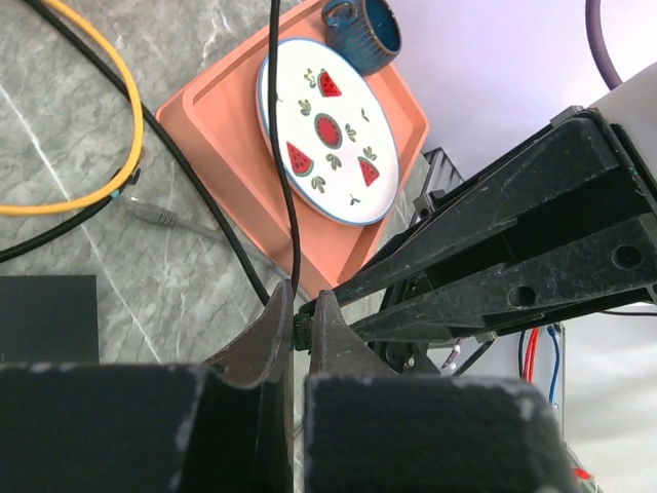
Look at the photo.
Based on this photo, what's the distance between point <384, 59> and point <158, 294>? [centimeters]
36.2 centimeters
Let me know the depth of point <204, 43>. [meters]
0.371 meters
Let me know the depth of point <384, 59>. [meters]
0.466 meters
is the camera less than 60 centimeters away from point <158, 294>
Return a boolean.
true
